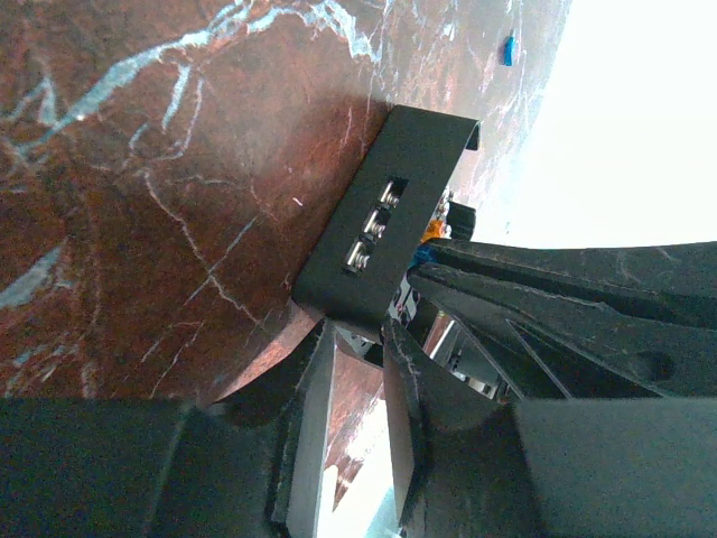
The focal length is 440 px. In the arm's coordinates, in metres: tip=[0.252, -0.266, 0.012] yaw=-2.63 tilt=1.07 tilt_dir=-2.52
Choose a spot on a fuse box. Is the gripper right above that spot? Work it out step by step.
Fuse box: pixel (381, 224)
Where the gripper would land: (341, 323)
Error right in the picture ≈ 0.028 m
Error up in the picture ≈ 0.025 m
Picture right, in the arm's axes = (cos(yaw), sin(yaw)) = (cos(-2.63), sin(-2.63)) = (-0.872, -0.490)
Picture up, in the arm's axes = (-sin(yaw), cos(yaw)) = (0.490, -0.872)
Move = error right × picture right + error up × picture up = 0.028 × (-0.872, -0.490) + 0.025 × (0.490, -0.872) = (-0.012, -0.036) m
Goal = tip + move = (0.252, -0.266) + (-0.012, -0.036) = (0.240, -0.302) m
Distance to move = √((-0.012)² + (-0.036)²) = 0.038 m
Lined up (within 0.02 m)? 0.038 ≥ 0.02, so no
